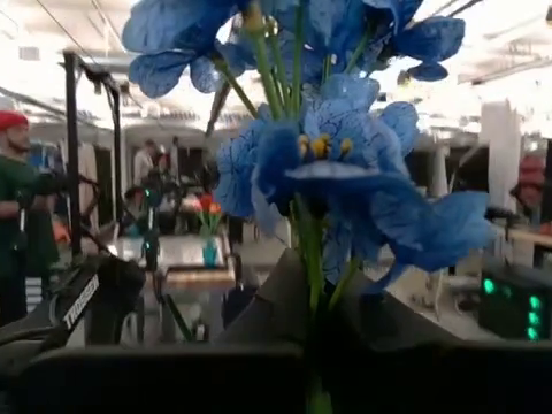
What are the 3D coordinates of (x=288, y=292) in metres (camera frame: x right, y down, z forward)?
(0.002, 0.017, 0.076)

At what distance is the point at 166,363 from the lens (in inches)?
1.34

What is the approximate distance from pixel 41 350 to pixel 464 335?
3275mm

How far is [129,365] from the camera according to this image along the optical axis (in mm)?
34

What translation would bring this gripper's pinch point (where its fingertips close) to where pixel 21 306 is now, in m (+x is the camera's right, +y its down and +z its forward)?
(-1.228, 0.460, 1.631)

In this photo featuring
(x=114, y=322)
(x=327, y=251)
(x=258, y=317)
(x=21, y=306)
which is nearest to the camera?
(x=258, y=317)

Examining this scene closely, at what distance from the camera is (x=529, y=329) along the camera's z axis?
106.65 inches

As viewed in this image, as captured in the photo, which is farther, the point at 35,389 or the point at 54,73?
the point at 54,73

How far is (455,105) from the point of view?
4113mm

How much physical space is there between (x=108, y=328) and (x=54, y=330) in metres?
0.141

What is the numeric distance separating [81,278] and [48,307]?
0.208 ft

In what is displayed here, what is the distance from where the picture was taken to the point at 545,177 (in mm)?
3236

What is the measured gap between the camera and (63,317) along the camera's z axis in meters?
0.424

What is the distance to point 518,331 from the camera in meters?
2.768

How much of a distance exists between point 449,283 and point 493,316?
893 millimetres

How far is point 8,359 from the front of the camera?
0.352 metres

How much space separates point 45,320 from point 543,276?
133.23 inches

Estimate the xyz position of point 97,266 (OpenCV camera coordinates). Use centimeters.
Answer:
(-26.0, 8.6, 53.4)

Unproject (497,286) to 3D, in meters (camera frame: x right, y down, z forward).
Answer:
(1.733, 0.627, 2.954)

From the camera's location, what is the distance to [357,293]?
77 millimetres

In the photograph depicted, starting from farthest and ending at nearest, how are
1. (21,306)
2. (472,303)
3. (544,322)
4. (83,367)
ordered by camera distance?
1. (472,303)
2. (544,322)
3. (21,306)
4. (83,367)

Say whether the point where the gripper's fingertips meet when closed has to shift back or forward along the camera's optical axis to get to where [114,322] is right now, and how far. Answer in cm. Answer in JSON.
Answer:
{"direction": "forward", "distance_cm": 43.6}

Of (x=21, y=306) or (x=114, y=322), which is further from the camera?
(x=21, y=306)

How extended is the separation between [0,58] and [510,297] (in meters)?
4.962

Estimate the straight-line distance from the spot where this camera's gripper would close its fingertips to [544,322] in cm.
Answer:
333.0

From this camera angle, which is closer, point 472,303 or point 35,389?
point 35,389

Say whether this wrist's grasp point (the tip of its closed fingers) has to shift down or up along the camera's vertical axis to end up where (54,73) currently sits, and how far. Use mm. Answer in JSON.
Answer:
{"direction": "up", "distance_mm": 1399}
